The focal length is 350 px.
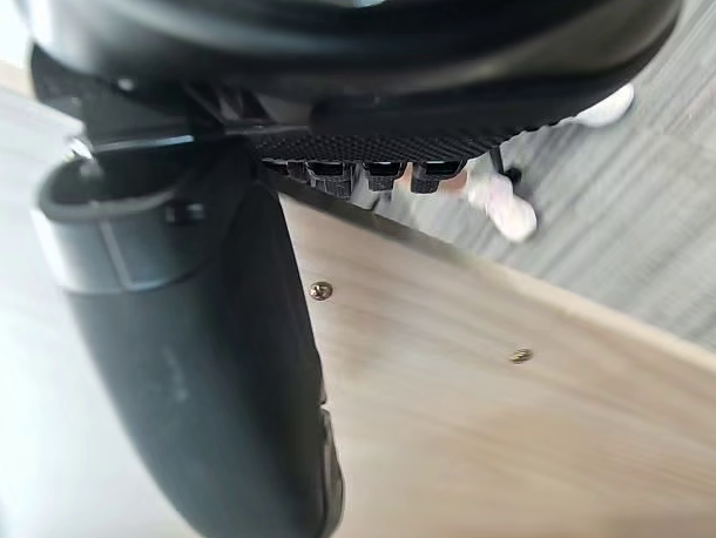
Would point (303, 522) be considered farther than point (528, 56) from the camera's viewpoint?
Yes

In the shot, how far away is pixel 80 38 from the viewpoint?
4.4 centimetres

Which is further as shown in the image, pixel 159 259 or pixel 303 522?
pixel 303 522

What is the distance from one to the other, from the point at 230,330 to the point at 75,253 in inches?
0.89

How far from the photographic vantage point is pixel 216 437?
0.202 ft

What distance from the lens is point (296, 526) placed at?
7.8 centimetres

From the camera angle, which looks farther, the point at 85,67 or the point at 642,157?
the point at 642,157

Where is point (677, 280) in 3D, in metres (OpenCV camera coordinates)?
(0.599, 0.021, 0.643)

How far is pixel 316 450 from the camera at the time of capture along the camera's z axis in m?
0.080

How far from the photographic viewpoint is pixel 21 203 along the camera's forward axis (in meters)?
0.155

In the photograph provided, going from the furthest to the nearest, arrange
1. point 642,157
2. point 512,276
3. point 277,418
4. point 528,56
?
point 642,157 → point 512,276 → point 277,418 → point 528,56

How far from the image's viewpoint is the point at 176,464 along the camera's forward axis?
64 mm

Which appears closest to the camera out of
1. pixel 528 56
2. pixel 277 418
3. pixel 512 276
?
pixel 528 56

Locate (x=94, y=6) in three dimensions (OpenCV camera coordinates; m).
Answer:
(-0.031, -0.030, 0.042)

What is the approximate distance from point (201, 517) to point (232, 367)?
3.7cm

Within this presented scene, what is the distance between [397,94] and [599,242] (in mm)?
943

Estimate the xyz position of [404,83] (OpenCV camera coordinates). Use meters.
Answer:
(0.006, -0.026, 0.049)

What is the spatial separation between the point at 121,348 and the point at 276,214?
3.2cm

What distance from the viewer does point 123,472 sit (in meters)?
0.230

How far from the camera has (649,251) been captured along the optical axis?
2.304 ft

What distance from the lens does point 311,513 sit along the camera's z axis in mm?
80

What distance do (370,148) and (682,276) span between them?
2.711 ft
